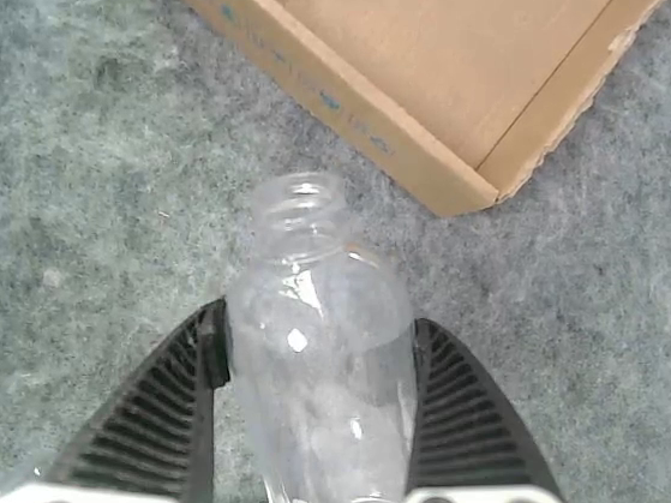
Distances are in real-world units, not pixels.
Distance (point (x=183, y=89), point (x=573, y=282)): 17.8cm
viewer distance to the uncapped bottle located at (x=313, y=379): 13.5cm
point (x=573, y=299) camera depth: 22.9cm
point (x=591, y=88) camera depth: 18.3cm
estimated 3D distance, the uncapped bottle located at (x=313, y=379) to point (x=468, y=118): 14.0cm
